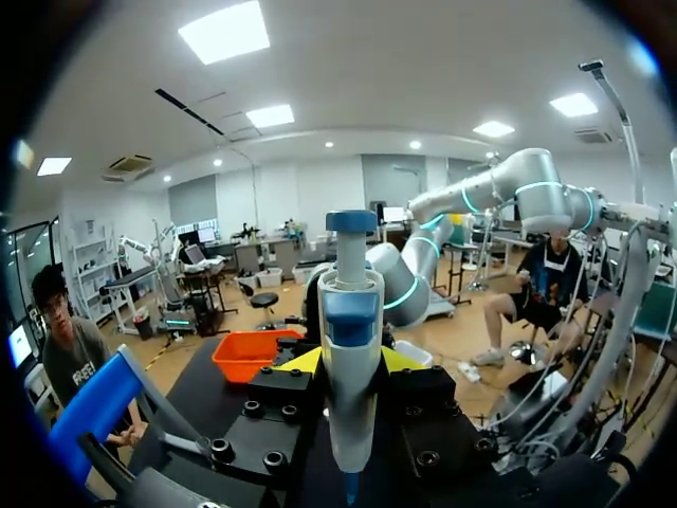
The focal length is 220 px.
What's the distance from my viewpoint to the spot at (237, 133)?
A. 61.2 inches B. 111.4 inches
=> B.
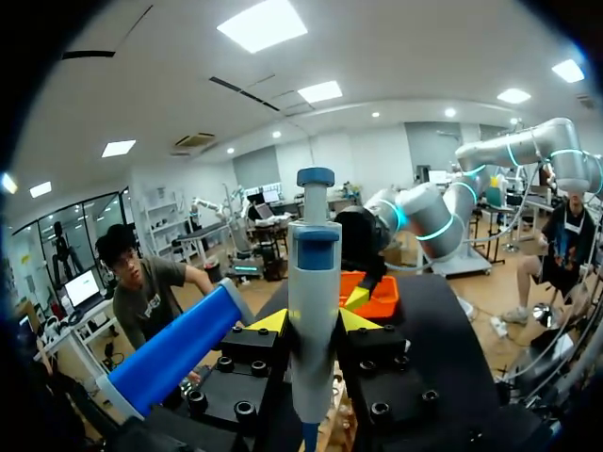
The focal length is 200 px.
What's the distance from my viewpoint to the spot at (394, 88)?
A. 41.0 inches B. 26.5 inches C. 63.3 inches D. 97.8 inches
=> D.
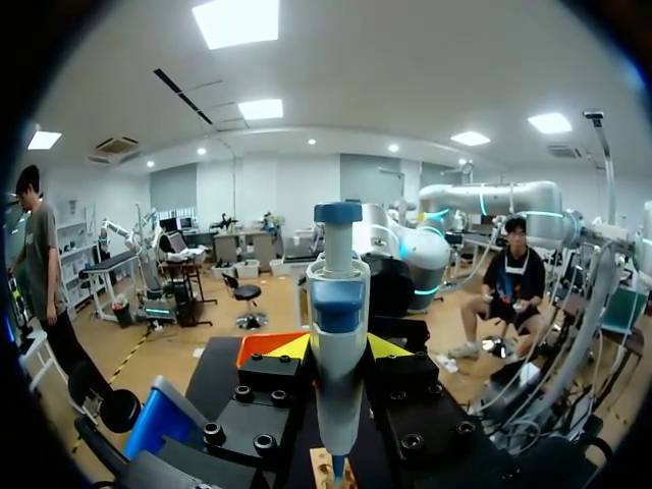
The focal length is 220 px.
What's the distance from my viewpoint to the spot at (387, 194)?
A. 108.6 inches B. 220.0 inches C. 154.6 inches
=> B.
